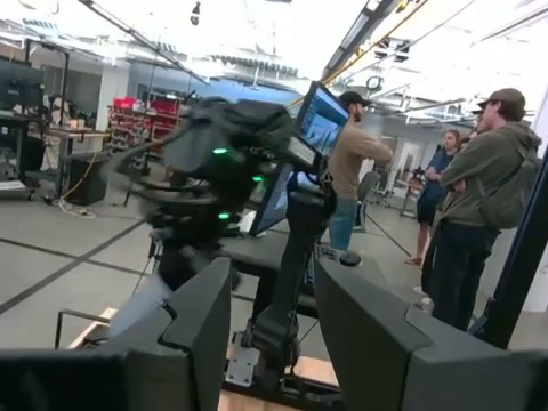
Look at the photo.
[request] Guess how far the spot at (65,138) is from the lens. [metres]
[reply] About 4.006 m from the camera.
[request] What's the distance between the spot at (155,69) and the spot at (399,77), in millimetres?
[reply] Estimated: 3117 mm.
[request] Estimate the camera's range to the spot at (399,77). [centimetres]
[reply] Roughly 461.2 cm.
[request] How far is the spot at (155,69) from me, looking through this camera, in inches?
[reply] 191.5 in, roughly.
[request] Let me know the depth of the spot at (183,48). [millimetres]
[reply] Roughly 4754 mm from the viewpoint.
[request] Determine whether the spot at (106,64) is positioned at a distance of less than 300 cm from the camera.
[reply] no
